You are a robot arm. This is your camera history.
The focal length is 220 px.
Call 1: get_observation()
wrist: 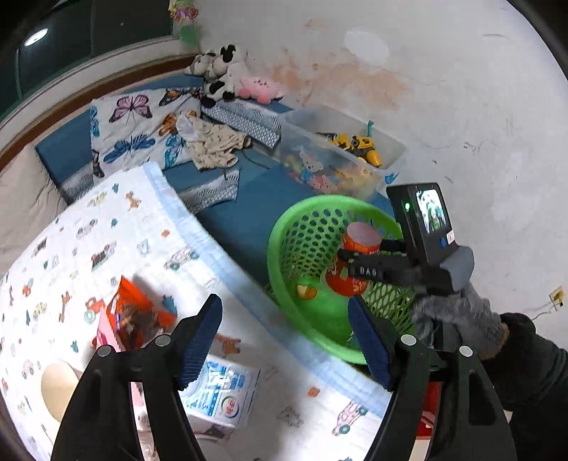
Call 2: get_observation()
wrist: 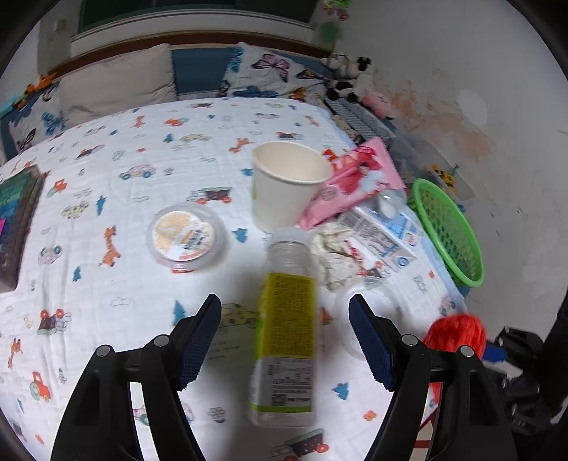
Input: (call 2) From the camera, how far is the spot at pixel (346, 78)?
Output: The spot at pixel (346, 78) sits about 103.1 centimeters away.
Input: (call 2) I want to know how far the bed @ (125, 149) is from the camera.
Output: 25.8 centimeters, roughly.
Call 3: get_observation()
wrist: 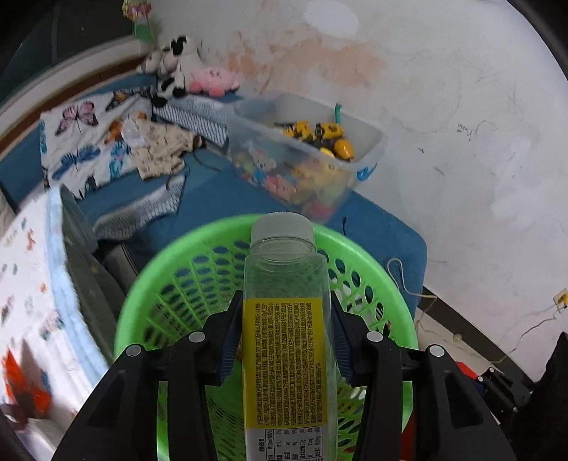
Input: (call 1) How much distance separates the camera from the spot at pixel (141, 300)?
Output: 19.4 centimeters or so.
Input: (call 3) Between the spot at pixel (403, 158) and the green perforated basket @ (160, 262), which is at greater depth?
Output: The spot at pixel (403, 158) is the more distant one.
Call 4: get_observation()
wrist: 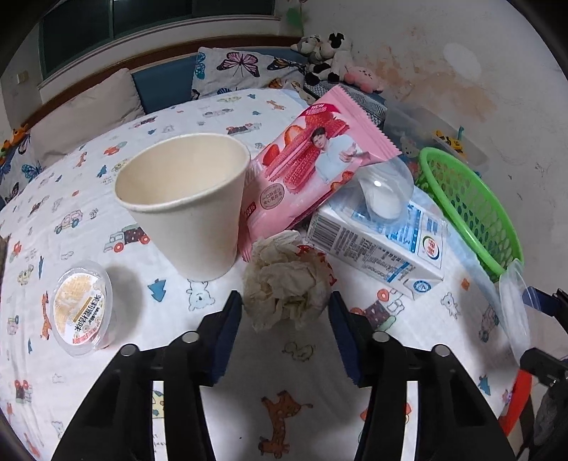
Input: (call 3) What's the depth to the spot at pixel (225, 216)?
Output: The camera is 60.8 centimeters from the spot at pixel (225, 216).
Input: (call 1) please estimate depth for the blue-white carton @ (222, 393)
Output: 15.0 centimeters from the camera.
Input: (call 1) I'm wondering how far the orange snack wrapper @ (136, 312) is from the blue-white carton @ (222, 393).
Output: About 11.8 centimeters, straight-line.
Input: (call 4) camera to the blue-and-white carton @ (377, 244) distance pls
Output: Around 13.5 centimeters.
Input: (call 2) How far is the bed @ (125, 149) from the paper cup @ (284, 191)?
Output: approx 28.6 centimeters
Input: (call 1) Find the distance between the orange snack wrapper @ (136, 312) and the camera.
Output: About 18.0 centimeters.
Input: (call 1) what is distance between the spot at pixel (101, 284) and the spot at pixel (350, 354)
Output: It comes to 33.3 centimeters.
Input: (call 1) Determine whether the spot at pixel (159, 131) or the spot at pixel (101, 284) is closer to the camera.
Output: Closer: the spot at pixel (101, 284)
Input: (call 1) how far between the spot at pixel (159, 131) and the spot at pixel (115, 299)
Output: roughly 91.5 centimeters
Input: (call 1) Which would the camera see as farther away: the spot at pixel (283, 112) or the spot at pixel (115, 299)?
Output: That would be the spot at pixel (283, 112).
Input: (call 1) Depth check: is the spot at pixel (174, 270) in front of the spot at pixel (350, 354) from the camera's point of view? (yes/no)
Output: No.
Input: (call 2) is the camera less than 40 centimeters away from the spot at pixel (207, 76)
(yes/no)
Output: No.
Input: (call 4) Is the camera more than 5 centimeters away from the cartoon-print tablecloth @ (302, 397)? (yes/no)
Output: Yes.
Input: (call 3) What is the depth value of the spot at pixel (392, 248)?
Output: 62.2 centimeters or so.
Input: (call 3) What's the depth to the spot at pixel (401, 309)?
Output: Looks like 19.2 centimeters.
